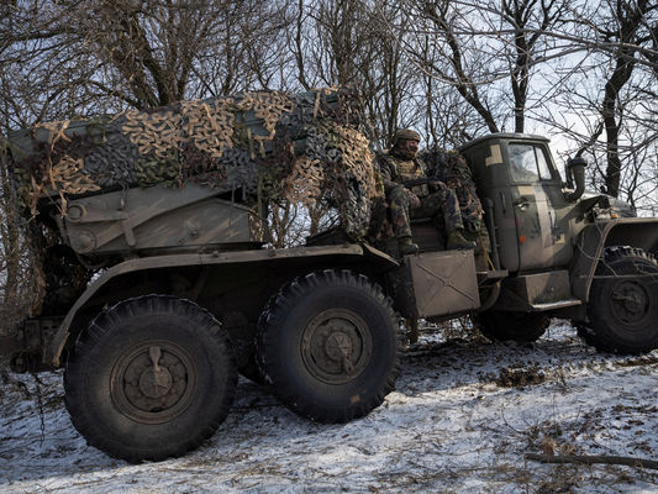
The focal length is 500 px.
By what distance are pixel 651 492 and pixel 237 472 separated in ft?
7.61

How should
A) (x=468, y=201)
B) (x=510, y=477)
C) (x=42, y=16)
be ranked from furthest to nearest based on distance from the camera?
(x=42, y=16)
(x=468, y=201)
(x=510, y=477)

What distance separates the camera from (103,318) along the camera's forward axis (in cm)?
366

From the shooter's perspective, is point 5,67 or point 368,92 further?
point 368,92

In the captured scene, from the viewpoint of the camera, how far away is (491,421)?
3799 mm

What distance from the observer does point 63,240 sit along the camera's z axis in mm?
3939

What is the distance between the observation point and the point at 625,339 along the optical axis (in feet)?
18.5

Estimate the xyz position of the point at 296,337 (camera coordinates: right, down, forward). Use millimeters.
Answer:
(-255, 725, 4035)

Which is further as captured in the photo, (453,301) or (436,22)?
(453,301)

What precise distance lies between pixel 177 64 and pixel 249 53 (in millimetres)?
1644

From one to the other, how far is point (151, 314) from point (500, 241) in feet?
12.1

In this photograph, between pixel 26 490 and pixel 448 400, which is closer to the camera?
pixel 26 490

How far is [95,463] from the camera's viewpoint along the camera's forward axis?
3.71m

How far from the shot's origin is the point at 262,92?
4.48 metres

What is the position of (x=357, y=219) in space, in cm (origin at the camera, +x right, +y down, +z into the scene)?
(25, -24, 438)

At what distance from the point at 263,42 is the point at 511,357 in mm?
7344

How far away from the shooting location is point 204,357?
3764mm

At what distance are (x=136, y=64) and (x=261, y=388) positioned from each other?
18.8ft

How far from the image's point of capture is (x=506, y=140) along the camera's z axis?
5695 mm

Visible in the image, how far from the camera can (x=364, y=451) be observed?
345cm

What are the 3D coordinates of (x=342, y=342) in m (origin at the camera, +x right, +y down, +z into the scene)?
(0.11, 0.79, 4.15)

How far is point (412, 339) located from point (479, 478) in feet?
7.50

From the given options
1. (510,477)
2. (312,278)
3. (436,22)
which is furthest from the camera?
(312,278)
